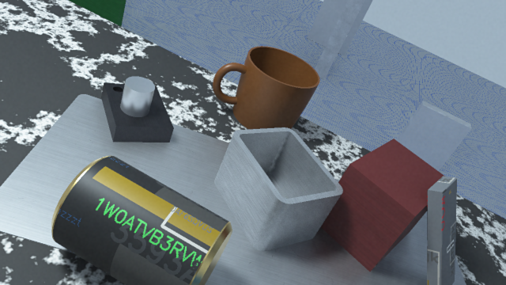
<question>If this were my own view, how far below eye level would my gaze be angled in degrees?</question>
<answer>Approx. 34 deg</answer>
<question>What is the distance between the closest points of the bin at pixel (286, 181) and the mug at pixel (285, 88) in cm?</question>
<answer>Approx. 6.4 cm</answer>
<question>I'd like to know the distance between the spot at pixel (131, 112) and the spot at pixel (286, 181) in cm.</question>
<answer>Approx. 17.6 cm</answer>
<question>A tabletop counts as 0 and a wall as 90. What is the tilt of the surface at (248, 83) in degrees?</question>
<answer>Approx. 87 deg</answer>
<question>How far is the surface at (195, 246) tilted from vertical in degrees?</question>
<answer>Approx. 65 deg</answer>
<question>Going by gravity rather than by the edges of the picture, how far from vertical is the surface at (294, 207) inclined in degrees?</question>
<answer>Approx. 1 deg</answer>
